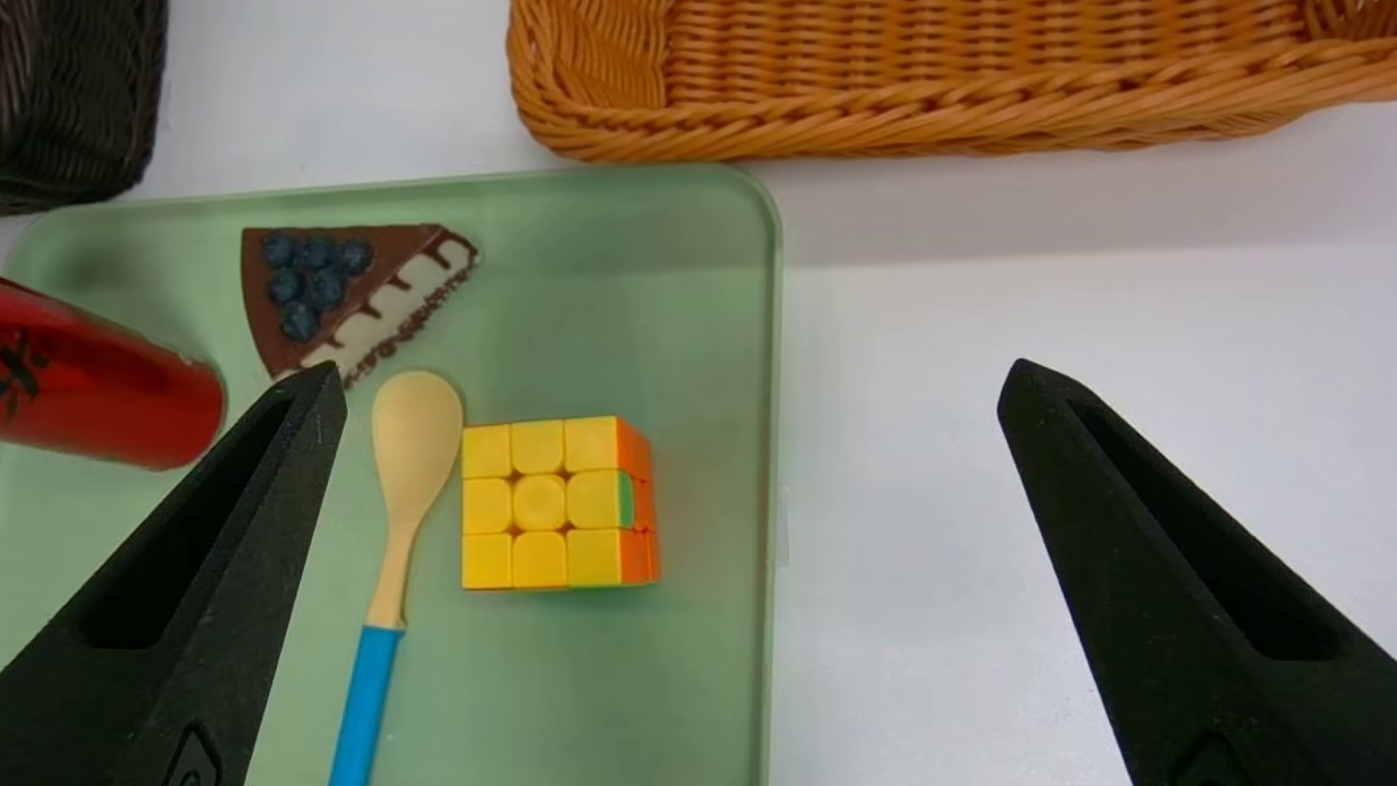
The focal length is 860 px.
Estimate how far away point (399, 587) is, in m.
0.340
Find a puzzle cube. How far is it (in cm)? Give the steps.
Position in the image: (556, 474)
Opposite edges: (463, 507), (654, 499)
Span in the image = √((654 − 463)² + (507 − 499)²) = 191 px
Actual span ≈ 6.9 cm
Depth = focal length × actual span / span in the image = 860 × 6.9 / 191 = 31.1 cm
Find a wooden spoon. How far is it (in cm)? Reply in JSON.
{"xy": [415, 404], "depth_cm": 35.2}
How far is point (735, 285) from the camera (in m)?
0.335
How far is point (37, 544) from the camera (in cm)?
40.2
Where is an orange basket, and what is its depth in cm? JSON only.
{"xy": [697, 53], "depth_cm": 34.8}
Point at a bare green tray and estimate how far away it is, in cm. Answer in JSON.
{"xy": [573, 720], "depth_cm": 32.0}
